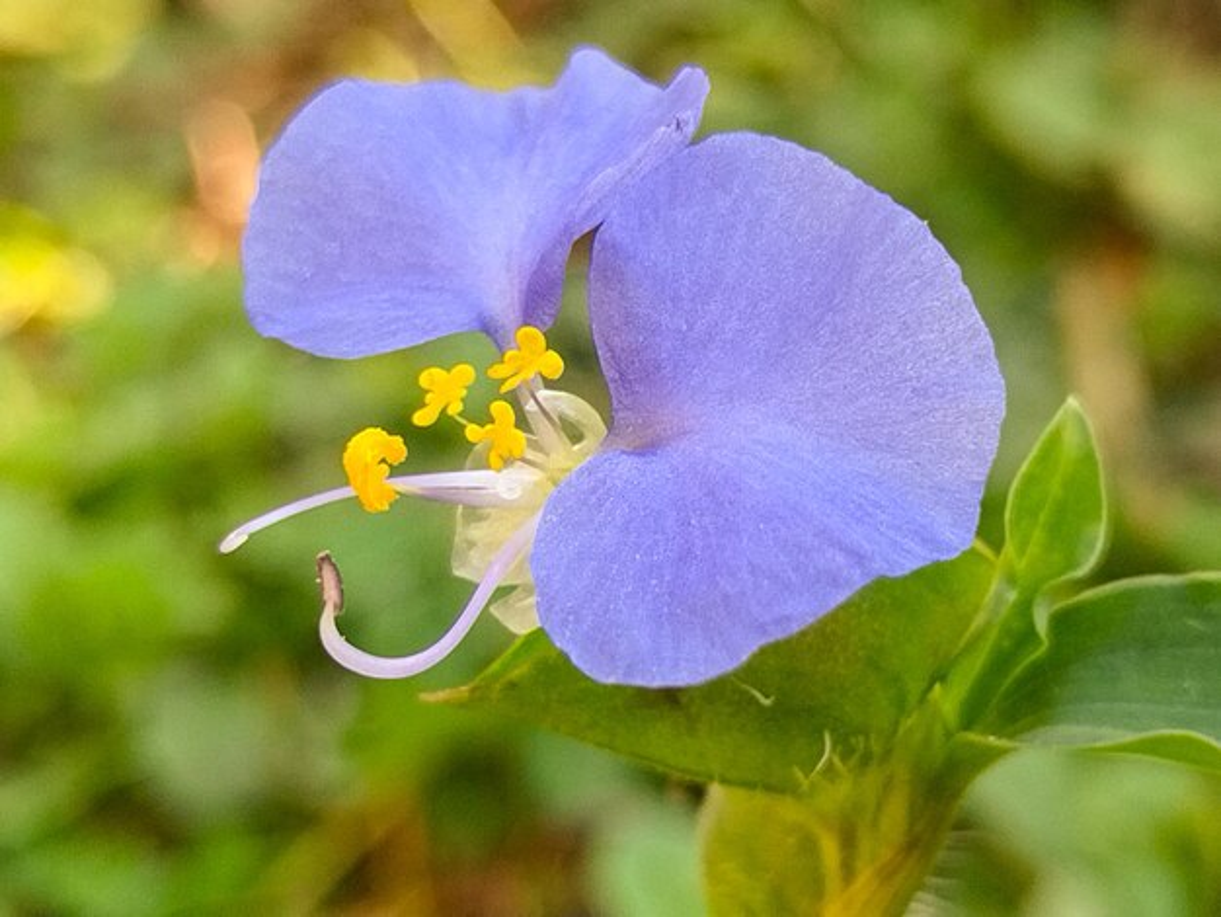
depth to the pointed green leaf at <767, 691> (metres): 0.068
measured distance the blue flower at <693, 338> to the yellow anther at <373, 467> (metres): 0.011
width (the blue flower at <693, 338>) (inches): 0.9
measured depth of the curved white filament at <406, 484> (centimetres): 7.2
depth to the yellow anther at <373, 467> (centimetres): 7.3
